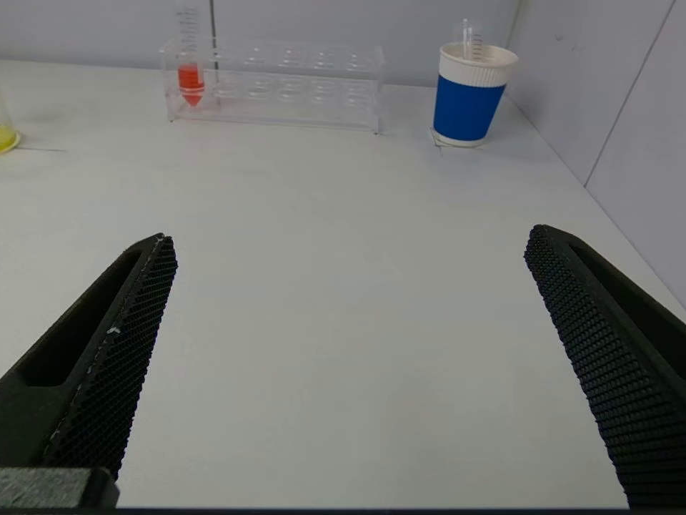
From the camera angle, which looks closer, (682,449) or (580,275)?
(682,449)

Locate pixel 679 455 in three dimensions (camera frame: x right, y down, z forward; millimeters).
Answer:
(52, 31, 74)

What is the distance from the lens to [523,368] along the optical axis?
28.0cm

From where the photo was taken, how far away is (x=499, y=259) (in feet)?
1.189

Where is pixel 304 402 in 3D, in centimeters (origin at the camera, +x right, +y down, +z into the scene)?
(-2.1, 7.7, 24.6)

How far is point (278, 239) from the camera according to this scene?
35.6 cm

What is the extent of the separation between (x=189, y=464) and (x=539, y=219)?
1.115 ft

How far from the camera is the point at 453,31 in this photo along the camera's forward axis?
645mm

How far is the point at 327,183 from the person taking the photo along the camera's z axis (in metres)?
0.430

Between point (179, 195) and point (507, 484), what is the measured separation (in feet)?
1.052

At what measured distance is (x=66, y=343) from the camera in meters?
0.085

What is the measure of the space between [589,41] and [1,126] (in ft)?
1.895

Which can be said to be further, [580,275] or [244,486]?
[244,486]

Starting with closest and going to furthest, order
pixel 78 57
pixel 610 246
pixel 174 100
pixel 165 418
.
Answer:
pixel 165 418 → pixel 610 246 → pixel 174 100 → pixel 78 57

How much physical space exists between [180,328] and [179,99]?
1.098 ft

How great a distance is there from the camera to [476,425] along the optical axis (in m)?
0.245

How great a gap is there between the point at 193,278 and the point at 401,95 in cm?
43.3

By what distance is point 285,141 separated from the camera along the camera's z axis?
491 mm

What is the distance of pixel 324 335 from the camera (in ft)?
0.933

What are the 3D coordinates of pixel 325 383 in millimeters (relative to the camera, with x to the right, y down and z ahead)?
(-10, 70, 258)

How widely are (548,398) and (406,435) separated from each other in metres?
0.087

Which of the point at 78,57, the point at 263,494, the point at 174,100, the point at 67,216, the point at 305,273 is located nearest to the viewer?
the point at 263,494

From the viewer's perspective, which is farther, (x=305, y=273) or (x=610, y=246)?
(x=610, y=246)
